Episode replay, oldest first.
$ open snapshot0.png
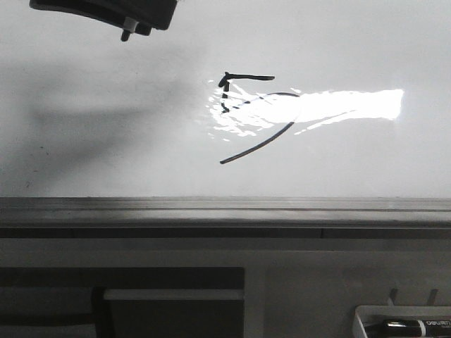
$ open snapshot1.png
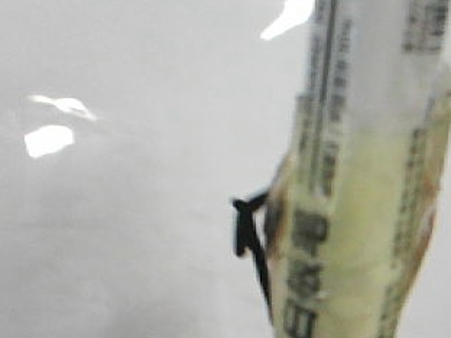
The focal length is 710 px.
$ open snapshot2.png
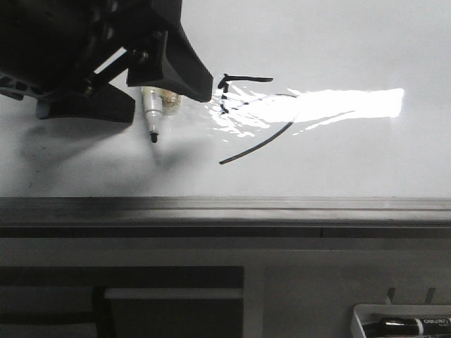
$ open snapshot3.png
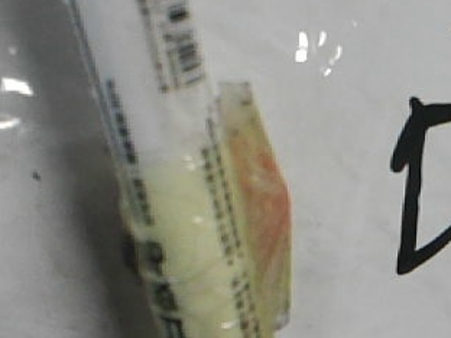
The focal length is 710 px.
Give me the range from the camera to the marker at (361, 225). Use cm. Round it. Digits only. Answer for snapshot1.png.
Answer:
8
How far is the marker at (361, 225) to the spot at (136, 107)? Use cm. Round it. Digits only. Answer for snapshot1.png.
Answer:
10
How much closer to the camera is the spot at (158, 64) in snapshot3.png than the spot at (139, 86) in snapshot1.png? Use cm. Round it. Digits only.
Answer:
8
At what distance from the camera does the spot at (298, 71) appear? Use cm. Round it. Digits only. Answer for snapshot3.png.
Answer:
12
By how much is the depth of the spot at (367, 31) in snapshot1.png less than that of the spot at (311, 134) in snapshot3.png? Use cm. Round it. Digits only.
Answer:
6
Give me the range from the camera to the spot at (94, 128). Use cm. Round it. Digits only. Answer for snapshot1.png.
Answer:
16
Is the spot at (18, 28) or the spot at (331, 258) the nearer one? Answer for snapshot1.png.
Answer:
spot at (331, 258)
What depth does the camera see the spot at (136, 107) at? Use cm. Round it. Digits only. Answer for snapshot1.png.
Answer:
17
